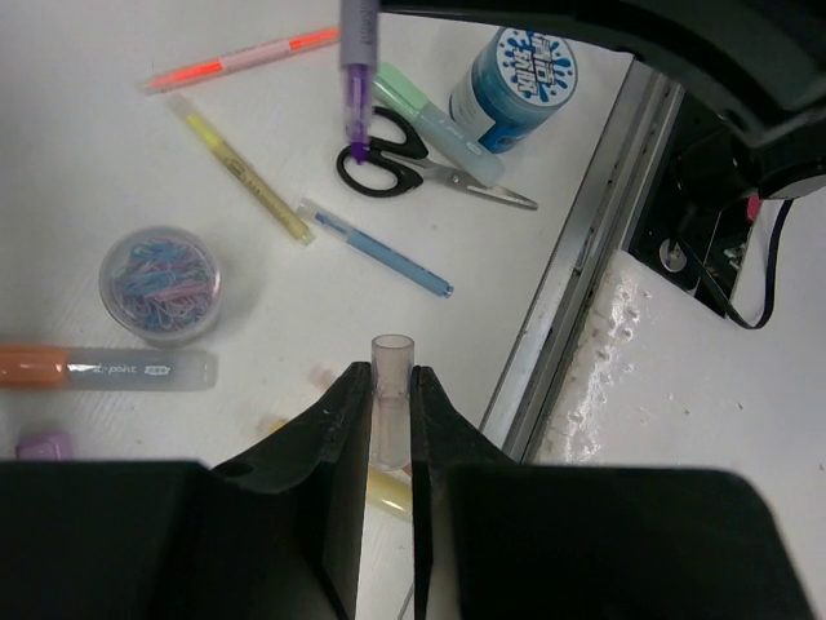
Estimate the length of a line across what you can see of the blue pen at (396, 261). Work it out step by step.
Real size ≈ 11.9 cm
Opposite edges: (299, 205), (452, 293)
Apparent size = √((452 - 299)² + (293 - 205)²) = 177 px
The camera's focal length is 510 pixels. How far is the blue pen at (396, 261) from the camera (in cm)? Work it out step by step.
Depth = focal length · real size / apparent size = 510 · 11.9 / 177 = 34.3 cm
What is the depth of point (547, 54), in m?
0.326
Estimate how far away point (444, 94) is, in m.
0.376
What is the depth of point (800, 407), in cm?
45.8
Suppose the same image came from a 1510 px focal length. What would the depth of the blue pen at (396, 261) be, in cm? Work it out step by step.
Depth = focal length · real size / apparent size = 1510 · 11.9 / 177 = 101.5 cm
